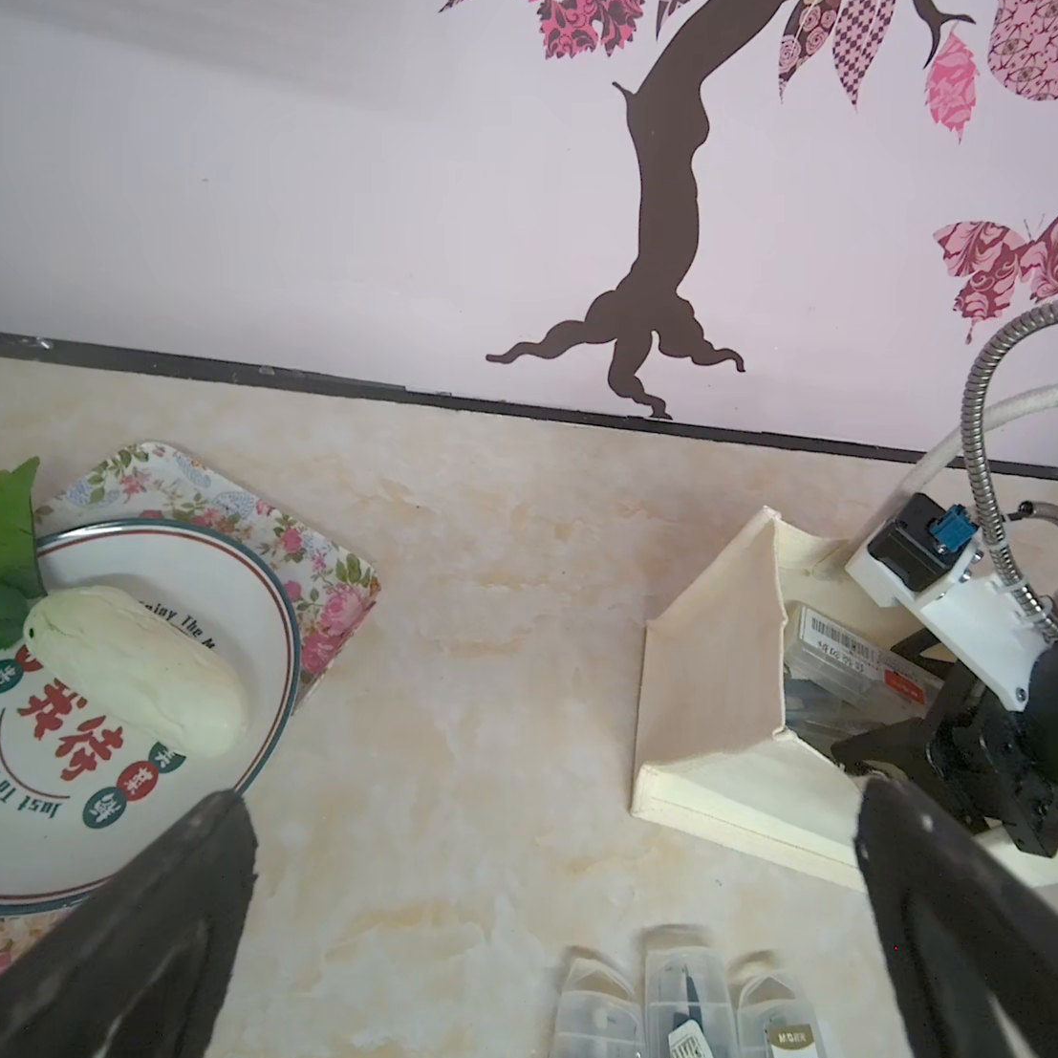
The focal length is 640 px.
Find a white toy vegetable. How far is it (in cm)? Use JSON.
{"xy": [104, 644], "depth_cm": 32.1}
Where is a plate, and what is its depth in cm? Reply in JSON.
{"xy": [2, 795], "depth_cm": 31.0}
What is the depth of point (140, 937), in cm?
7.3
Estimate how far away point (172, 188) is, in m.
0.460
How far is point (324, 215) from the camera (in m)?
0.485
